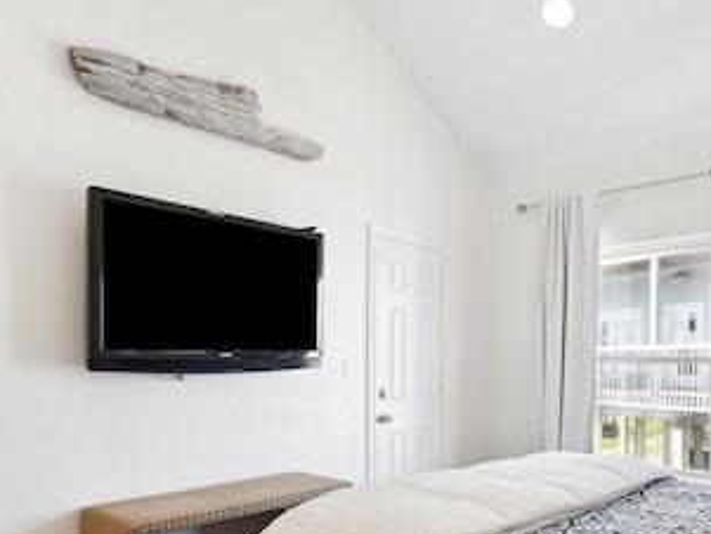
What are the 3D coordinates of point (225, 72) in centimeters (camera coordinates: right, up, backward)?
(-56, 87, -311)

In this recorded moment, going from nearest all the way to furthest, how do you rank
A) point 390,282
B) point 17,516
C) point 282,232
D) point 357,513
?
point 357,513 → point 17,516 → point 282,232 → point 390,282

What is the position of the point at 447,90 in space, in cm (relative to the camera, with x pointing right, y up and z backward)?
(63, 110, -406)

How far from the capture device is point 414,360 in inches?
152

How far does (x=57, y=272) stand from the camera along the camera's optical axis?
2.52m

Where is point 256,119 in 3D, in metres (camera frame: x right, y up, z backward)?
(-0.43, 0.67, -3.13)

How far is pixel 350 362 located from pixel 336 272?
508 millimetres

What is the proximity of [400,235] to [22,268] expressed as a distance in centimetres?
203

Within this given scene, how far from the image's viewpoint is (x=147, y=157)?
2.80 meters

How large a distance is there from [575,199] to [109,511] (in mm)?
3058

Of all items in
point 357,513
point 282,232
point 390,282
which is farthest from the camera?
point 390,282

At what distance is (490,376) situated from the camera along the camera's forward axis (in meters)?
4.27

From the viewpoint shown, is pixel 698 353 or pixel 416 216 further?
pixel 416 216

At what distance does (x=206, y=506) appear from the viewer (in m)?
2.33

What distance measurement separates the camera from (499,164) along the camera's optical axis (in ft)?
14.4

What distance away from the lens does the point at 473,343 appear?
14.0 ft

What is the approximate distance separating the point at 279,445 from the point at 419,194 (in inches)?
71.9

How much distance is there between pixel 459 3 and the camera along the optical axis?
350 cm

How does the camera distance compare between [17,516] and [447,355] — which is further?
[447,355]

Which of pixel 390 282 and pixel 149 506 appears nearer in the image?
pixel 149 506

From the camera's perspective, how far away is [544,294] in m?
3.92

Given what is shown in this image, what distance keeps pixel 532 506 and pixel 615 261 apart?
265 cm

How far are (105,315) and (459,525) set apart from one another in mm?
1654
